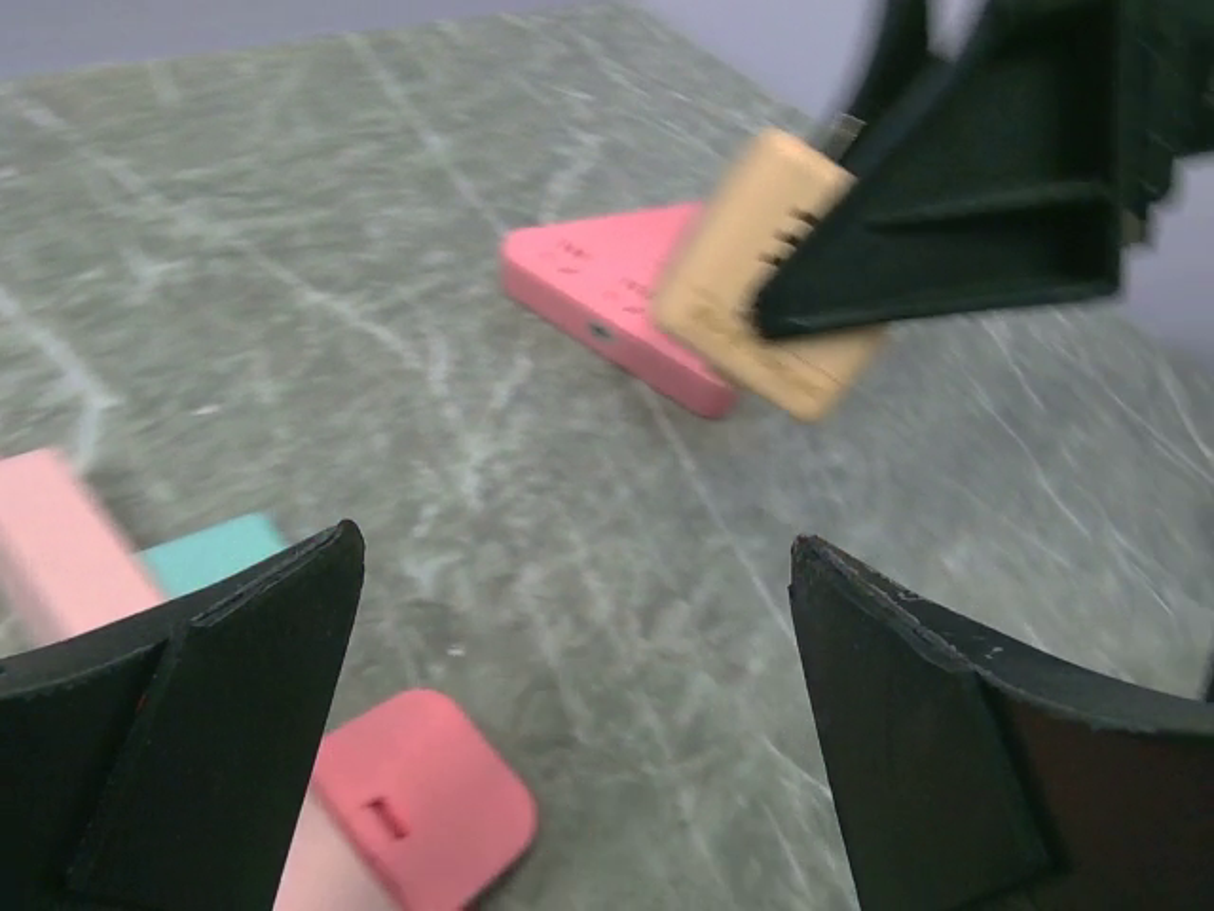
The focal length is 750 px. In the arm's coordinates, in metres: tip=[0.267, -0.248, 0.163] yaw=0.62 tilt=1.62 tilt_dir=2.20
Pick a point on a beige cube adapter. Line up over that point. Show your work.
Beige cube adapter: at (782, 181)
Where the gripper would land: (490, 772)
Error right in the picture ≈ 0.038 m
Error up in the picture ≈ 0.085 m
Picture right, in the arm's axes = (cos(yaw), sin(yaw)) = (cos(0.62), sin(0.62)) = (0.814, 0.581)
Picture up, in the arm's axes = (-sin(yaw), cos(yaw)) = (-0.581, 0.814)
Move = error right · picture right + error up · picture up = 0.038 · (0.814, 0.581) + 0.085 · (-0.581, 0.814) = (-0.018, 0.091) m
Target = tip + move = (0.267, -0.248) + (-0.018, 0.091) = (0.249, -0.157) m
Length of the move = √((-0.018)² + 0.091²) = 0.093 m
Lined up already (within 0.02 m)? 0.093 ≥ 0.02, so no
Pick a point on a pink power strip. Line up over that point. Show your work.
Pink power strip: at (583, 274)
Where the gripper would land: (490, 772)
Error right in the picture ≈ 0.018 m
Error up in the picture ≈ 0.256 m
Picture right, in the arm's axes = (cos(yaw), sin(yaw)) = (cos(0.62), sin(0.62)) = (0.814, 0.581)
Picture up, in the arm's axes = (-sin(yaw), cos(yaw)) = (-0.581, 0.814)
Move = error right · picture right + error up · picture up = 0.018 · (0.814, 0.581) + 0.256 · (-0.581, 0.814) = (-0.134, 0.219) m
Target = tip + move = (0.267, -0.248) + (-0.134, 0.219) = (0.133, -0.029) m
Length of the move = √((-0.134)² + 0.219²) = 0.257 m
Lined up already (within 0.02 m)? 0.257 ≥ 0.02, so no
